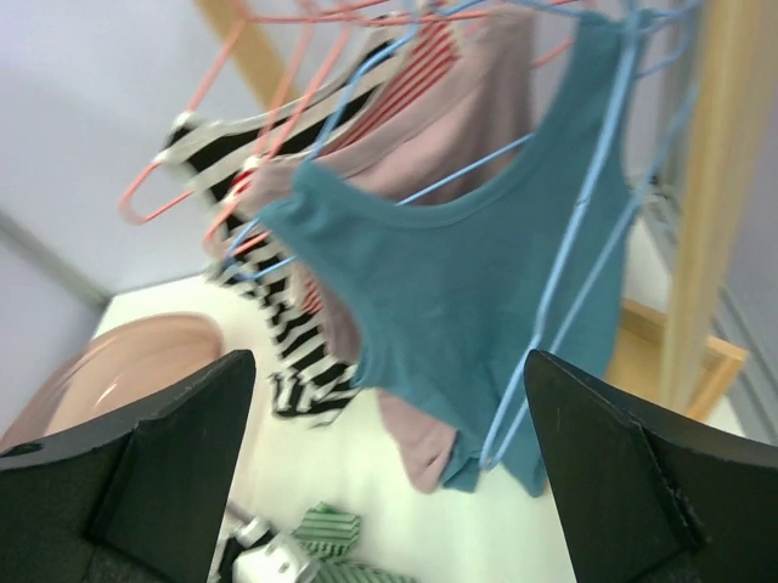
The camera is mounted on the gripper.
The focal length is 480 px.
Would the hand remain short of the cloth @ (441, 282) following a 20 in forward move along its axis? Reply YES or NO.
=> NO
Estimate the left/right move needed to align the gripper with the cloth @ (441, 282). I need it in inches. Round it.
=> right: 2 in
